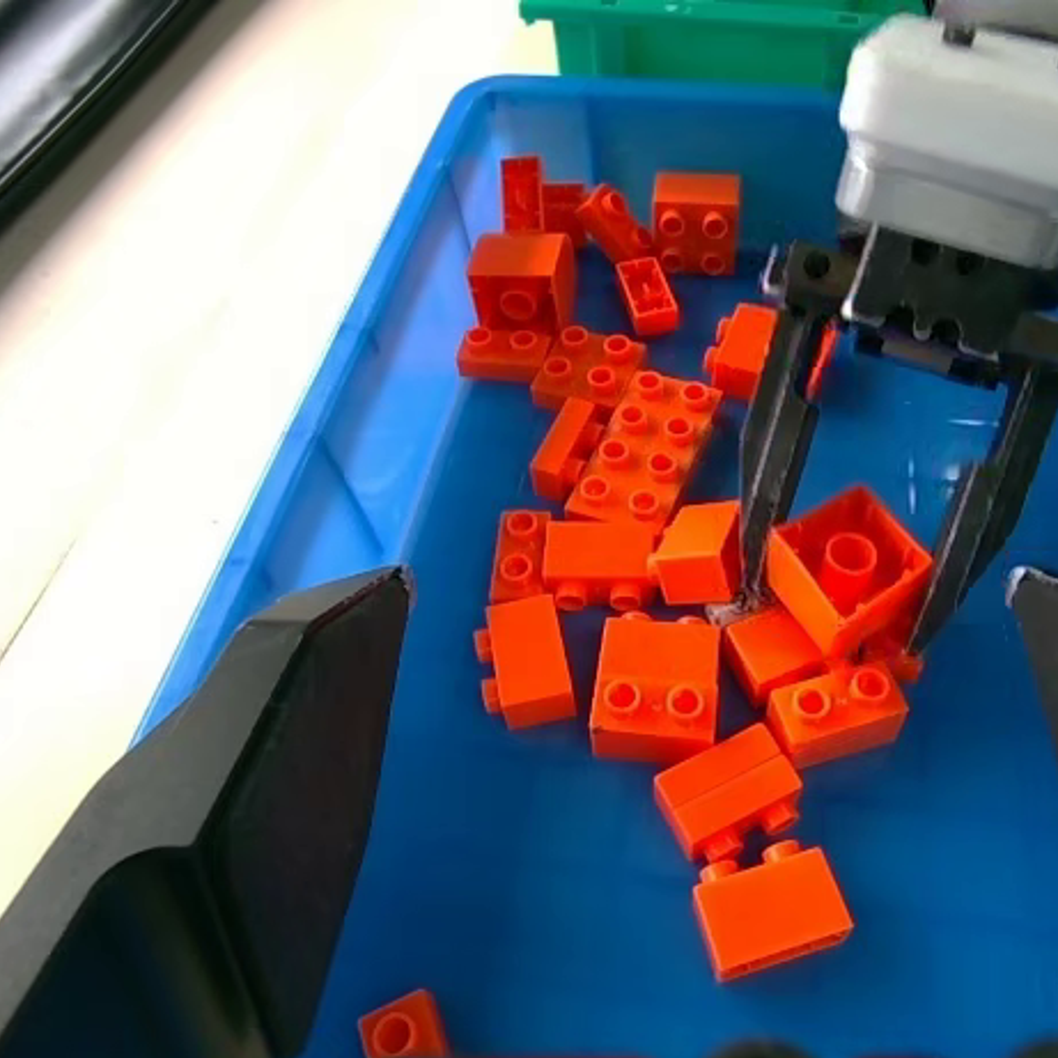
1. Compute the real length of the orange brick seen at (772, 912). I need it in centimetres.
It's about 2.9 cm long.
